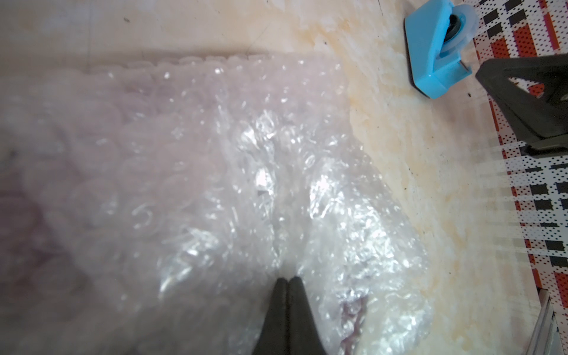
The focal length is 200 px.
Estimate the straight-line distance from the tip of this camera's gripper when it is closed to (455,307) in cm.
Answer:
23.2

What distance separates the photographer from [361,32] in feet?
0.637

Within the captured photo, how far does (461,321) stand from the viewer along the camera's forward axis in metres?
0.215

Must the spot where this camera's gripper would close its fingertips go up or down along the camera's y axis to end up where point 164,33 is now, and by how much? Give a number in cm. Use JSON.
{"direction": "up", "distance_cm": 11.6}

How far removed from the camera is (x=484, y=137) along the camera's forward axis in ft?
1.196

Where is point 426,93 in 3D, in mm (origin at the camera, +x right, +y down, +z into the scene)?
(169, -93, 238)

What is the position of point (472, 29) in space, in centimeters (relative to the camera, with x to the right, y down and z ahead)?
(20.4, -14.9, 21.5)

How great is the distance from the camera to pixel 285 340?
2.50 inches

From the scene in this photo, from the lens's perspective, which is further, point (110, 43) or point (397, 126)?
point (397, 126)

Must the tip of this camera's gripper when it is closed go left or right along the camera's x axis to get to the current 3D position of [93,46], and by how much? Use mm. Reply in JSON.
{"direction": "left", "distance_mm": 80}

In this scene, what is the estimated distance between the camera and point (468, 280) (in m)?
0.239

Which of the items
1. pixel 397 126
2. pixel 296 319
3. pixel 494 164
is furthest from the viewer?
pixel 494 164

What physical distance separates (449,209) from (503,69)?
14.3cm

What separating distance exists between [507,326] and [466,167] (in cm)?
21.8

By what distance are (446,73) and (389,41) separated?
2.79 inches

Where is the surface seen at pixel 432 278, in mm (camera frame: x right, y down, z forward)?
(147, 96, 198)

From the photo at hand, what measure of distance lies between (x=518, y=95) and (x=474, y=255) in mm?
186

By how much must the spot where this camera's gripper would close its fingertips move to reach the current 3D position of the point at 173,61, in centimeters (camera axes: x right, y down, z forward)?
(-5.4, -10.2, 0.1)

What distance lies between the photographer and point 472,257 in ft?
0.838

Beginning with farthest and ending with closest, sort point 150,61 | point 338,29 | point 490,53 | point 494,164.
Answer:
point 490,53, point 494,164, point 338,29, point 150,61

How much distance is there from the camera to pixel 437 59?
8.78 inches

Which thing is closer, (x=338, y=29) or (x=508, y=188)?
(x=338, y=29)

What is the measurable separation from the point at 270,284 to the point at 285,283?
0.016 m

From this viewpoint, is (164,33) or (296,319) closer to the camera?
(296,319)

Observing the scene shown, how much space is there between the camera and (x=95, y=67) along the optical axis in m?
0.081

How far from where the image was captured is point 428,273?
0.640 feet
